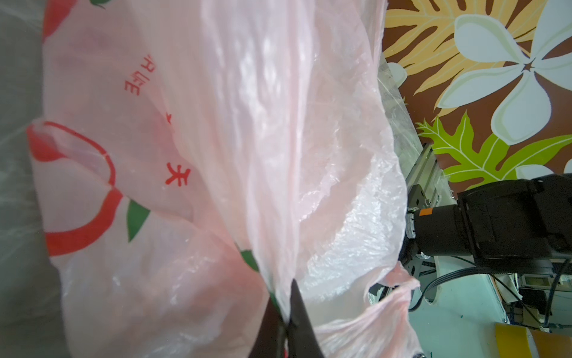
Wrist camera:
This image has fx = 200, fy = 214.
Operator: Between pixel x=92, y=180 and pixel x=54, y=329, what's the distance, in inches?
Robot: roughly 2.4 inches
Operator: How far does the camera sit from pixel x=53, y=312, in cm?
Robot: roughly 8.7 centimetres
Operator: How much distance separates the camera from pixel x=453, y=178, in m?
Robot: roughly 0.514 metres
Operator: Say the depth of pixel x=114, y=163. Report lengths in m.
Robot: roughly 0.109 metres
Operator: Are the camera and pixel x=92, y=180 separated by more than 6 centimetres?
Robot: yes
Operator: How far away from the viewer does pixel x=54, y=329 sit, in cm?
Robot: roughly 8.6 centimetres
